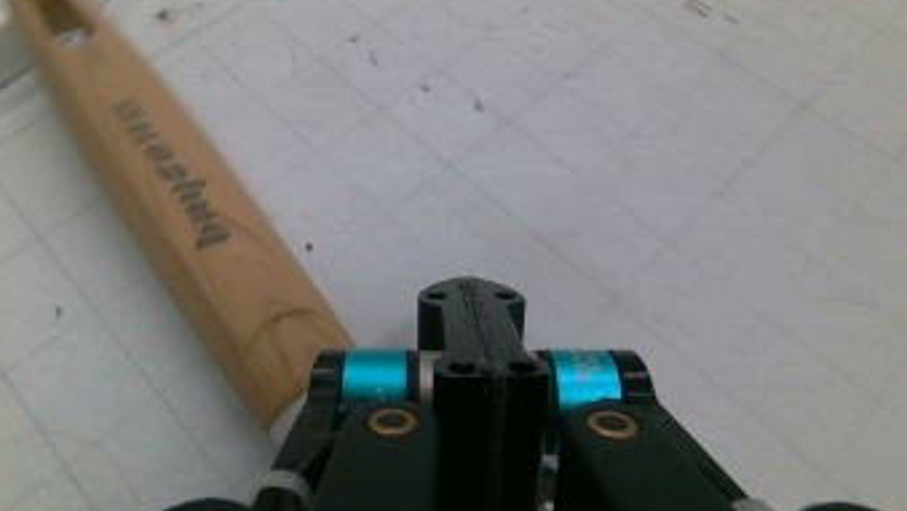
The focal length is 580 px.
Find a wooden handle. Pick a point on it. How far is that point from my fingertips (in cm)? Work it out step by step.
Where the fingertips would meet: at (459, 340), depth ≈ 11.4 cm
Wooden handle: at (258, 311), depth ≈ 10.9 cm
Forward = object depth − fingertip depth = 10.9 − 11.4 = -0.5 cm
Right of the fingertips ≈ -3.8 cm
Down from the fingertips ≈ -0.6 cm
Total distance = √(forward² + right² + down²) = √((-0.5)² + (-3.8)² + (-0.6)²) = 3.9 cm
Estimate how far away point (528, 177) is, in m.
0.14
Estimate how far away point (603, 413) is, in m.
0.07
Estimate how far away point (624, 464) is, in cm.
6.3
